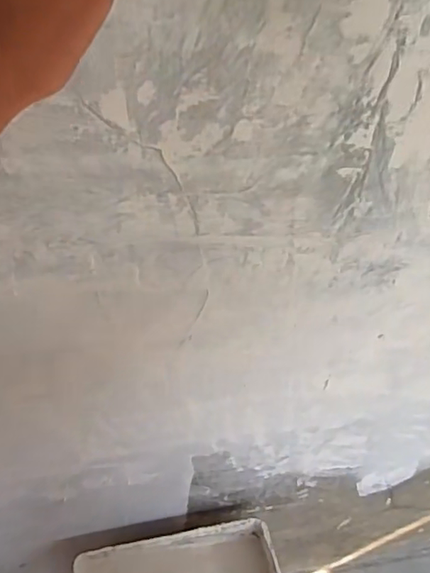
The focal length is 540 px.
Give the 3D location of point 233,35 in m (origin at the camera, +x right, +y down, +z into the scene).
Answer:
(0.014, -0.198, 0.439)

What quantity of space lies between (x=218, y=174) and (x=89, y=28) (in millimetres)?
294

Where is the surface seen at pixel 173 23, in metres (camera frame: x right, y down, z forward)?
(-0.032, -0.201, 0.425)

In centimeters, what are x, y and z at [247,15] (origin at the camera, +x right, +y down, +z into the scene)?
(2.5, -21.0, 43.1)

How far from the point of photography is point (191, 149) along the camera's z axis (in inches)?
19.74

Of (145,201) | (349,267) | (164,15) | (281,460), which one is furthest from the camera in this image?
(281,460)

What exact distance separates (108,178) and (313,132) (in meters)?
0.20

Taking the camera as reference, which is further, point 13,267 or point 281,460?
point 281,460

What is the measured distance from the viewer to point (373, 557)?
4.620 ft

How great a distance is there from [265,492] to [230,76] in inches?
31.95

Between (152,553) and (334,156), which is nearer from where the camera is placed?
(334,156)

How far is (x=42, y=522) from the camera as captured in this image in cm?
94.9

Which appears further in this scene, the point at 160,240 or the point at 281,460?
the point at 281,460

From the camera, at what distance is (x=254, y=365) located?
0.74m

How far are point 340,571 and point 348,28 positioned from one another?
4.515 feet

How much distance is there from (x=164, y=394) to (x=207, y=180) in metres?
0.34

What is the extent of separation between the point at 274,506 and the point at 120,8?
0.95 metres

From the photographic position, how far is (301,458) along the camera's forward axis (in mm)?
966

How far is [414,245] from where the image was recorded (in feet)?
2.07

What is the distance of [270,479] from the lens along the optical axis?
99.0 centimetres

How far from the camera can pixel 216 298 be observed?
2.092 feet

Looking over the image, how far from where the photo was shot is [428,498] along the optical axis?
3.968 ft

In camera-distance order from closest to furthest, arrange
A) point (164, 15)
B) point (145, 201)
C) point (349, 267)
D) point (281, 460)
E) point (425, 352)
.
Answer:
1. point (164, 15)
2. point (145, 201)
3. point (349, 267)
4. point (425, 352)
5. point (281, 460)
